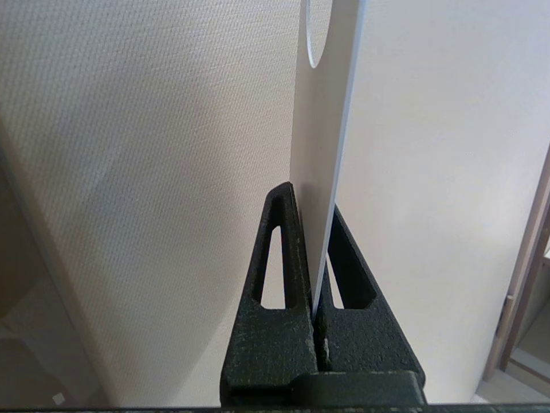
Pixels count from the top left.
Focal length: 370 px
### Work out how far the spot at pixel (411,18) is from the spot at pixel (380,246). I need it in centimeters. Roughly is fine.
about 15 centimeters

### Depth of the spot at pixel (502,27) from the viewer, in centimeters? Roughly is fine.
about 34 centimeters

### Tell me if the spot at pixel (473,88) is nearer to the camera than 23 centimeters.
no

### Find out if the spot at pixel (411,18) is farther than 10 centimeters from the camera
yes

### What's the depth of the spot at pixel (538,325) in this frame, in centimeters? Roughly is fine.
about 109 centimeters

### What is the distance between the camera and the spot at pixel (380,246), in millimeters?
about 270 millimeters

